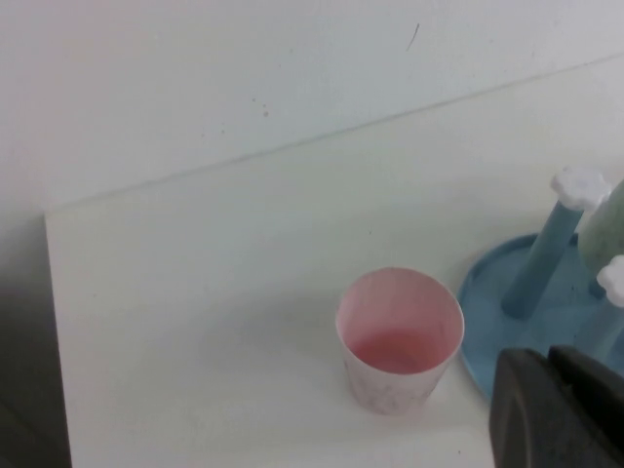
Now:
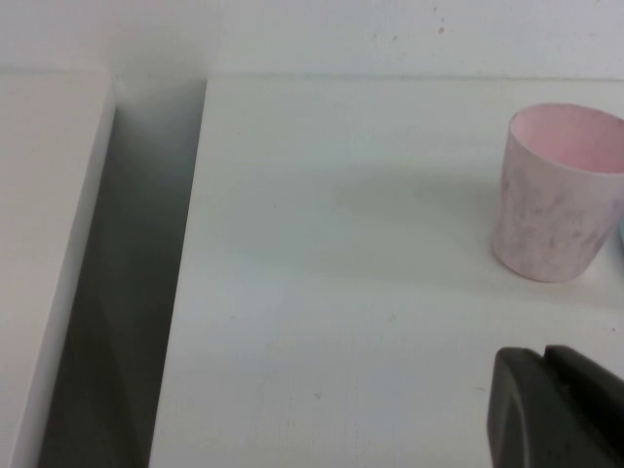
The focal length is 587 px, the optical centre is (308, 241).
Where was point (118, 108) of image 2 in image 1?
out of view
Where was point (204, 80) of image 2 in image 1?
[42, 217]
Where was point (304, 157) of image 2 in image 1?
[164, 308]
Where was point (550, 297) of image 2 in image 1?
[405, 430]
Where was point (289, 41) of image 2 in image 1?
[117, 163]
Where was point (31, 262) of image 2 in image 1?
out of view
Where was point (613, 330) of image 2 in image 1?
[459, 453]
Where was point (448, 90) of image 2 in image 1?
[287, 167]
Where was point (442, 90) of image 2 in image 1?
[282, 169]
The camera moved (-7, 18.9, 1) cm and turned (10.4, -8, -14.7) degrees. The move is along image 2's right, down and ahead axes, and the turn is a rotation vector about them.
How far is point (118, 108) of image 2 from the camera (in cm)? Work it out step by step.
In image 1: out of view, so can't triangulate
Depth ≈ 60.3 cm
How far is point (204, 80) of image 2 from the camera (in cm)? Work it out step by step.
In image 1: (42, 217)
Lens distortion: small
Without the rotation = (42, 217) rotated by (-10.4, 8, 14.7) degrees = (136, 268)
Disparity in y = 268 - 80 = 188 px
Pixels from centre = 268 - 241 = 27 px
Depth = (focal length * move down - pixels from centre * move ahead) / disparity = (587 * 18.9 - 27 * 1) / 188 = (11094.3 - 27) / 188 = 11067.3 / 188 = 58.9 cm
